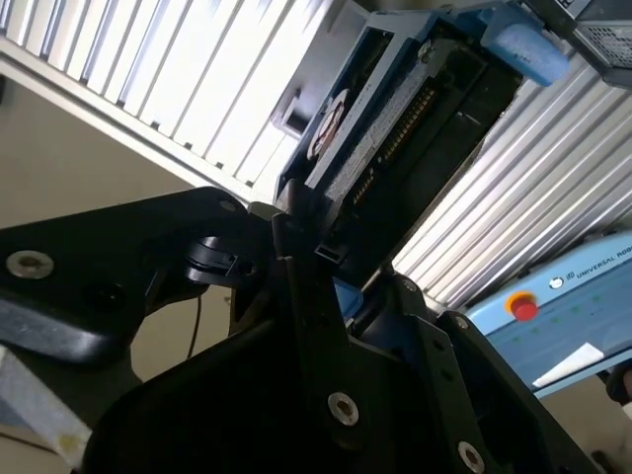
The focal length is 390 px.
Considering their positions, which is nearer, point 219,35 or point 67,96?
point 219,35

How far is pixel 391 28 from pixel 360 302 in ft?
0.361

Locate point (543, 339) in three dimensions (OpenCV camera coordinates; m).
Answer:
(0.315, 0.142, 0.533)

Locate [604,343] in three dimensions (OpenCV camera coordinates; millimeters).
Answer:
(404, 149, 539)

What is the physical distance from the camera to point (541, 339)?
53.3 cm

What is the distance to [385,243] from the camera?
4.66 inches

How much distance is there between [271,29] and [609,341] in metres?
0.593

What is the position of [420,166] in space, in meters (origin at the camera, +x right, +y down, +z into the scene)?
(0.030, -0.020, 0.110)

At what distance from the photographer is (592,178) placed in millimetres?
455

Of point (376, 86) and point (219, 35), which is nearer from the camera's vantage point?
point (376, 86)

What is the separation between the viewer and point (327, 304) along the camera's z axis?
0.088 meters

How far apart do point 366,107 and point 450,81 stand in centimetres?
3.8

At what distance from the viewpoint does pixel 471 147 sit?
10.5 cm

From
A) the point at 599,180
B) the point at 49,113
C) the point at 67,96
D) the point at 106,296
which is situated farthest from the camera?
the point at 49,113

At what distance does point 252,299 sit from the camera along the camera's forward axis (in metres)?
0.109

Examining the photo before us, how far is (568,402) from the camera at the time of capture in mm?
1925

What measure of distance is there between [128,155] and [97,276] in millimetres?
1363

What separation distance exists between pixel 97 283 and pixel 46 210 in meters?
1.606

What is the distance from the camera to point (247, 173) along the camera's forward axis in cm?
45.4

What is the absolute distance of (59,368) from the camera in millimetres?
62

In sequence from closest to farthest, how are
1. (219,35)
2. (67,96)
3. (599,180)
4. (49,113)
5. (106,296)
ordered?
1. (106,296)
2. (219,35)
3. (67,96)
4. (599,180)
5. (49,113)

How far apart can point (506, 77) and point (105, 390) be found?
112mm

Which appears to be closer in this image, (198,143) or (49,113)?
(198,143)
